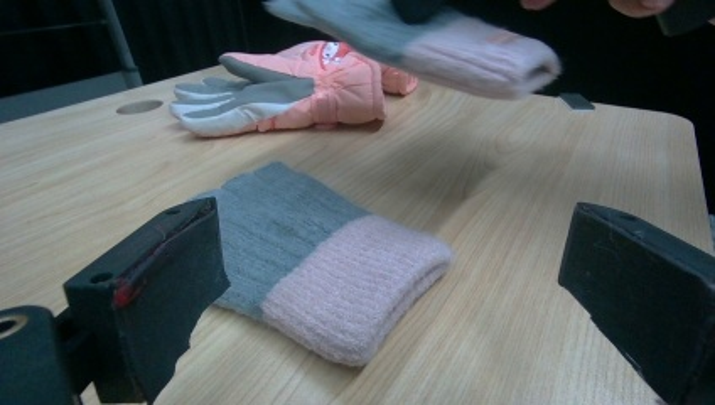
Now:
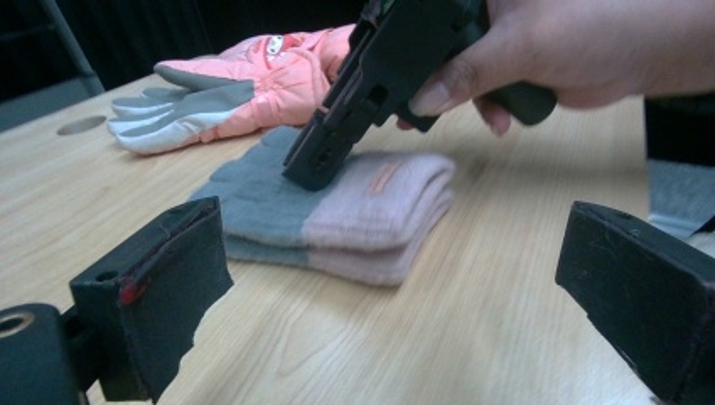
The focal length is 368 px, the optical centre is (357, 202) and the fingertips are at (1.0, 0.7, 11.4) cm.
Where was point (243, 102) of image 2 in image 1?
[303, 96]
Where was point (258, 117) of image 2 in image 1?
[316, 112]
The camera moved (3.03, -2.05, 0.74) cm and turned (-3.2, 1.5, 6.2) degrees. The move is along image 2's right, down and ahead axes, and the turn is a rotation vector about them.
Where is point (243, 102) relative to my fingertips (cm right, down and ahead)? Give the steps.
Same point in image 1: (303, 96)
Lens distortion: small
Without the rotation = (303, 96) rotated by (3.2, -1.5, -6.2) degrees = (280, 80)
Parallax in x = 280 − 243 = 37 px
Pixels from centre = 280 − 357 = -77 px
Depth = (focal length × move right − pixels from centre × move ahead) ÷ parallax = (368 × 3.03 − (-77) × 0.74) ÷ 37 = (1115.04 − (-56.98)) ÷ 37 = 1172.02 ÷ 37 = 31.7 cm
Right of the camera = (x − centre x) × depth ÷ focal length = (243 − 357) × 31.7 ÷ 368 = -9.8 cm
Down from the camera = (y − centre y) × depth ÷ focal length = (102 − 202) × 31.7 ÷ 368 = -8.6 cm
Offset = (right, down, depth) − fingertips = (-9.8, -8.6, 31.7) − (1.0, 0.7, 11.4) = (-10.8, -9.3, 20.3) cm
Between the fingers? no
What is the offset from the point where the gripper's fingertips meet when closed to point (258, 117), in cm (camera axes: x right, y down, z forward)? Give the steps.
Same point in image 1: (316, 112)
Lens distortion: small
Without the rotation = (316, 112) rotated by (3.2, -1.5, -6.2) degrees = (295, 95)
Parallax in x = 295 − 258 = 37 px
Pixels from centre = 295 − 357 = -62 px
Depth = (focal length × move right − pixels from centre × move ahead) ÷ parallax = (368 × 3.03 − (-62) × 0.74) ÷ 37 = (1115.04 − (-45.88)) ÷ 37 = 1160.92 ÷ 37 = 31.4 cm
Right of the camera = (x − centre x) × depth ÷ focal length = (258 − 357) × 31.4 ÷ 368 = -8.4 cm
Down from the camera = (y − centre y) × depth ÷ focal length = (117 − 202) × 31.4 ÷ 368 = -7.3 cm
Offset = (right, down, depth) − fingertips = (-8.4, -7.3, 31.4) − (1.0, 0.7, 11.4) = (-9.4, -8.0, 20.0) cm
Between the fingers? no
